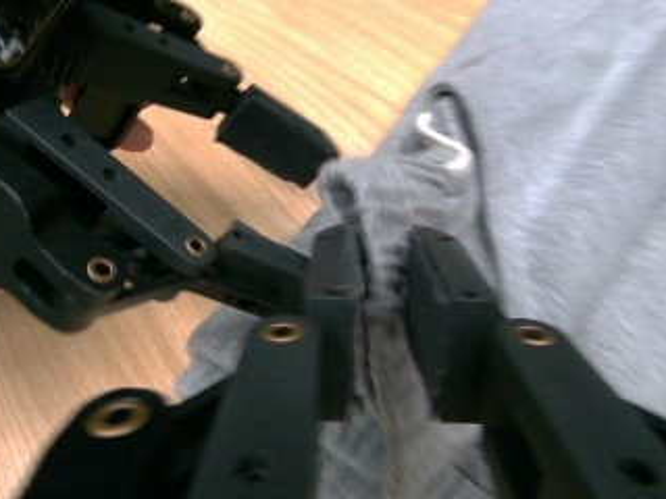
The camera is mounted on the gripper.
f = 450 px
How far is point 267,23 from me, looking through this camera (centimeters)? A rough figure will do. 28 cm.
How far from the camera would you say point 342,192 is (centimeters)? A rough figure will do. 12 cm.
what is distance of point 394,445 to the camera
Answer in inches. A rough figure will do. 4 in.
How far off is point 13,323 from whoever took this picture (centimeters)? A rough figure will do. 18 cm.
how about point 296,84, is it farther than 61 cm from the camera No.
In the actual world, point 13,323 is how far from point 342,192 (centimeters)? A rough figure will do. 15 cm.
